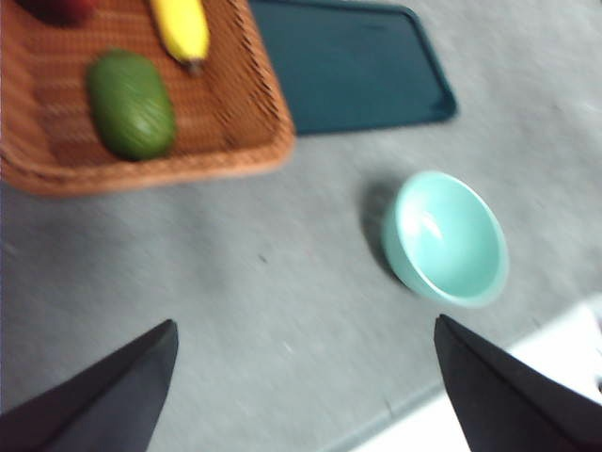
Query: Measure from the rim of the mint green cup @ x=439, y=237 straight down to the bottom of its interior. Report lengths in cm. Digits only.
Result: 5
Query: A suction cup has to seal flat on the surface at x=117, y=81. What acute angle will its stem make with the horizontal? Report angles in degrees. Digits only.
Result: 64
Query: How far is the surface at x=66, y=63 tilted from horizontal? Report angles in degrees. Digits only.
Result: 2
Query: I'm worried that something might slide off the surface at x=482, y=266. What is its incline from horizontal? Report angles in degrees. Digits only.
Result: 68
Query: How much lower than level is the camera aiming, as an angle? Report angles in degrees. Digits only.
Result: 57
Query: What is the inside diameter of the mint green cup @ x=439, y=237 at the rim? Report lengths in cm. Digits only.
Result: 12
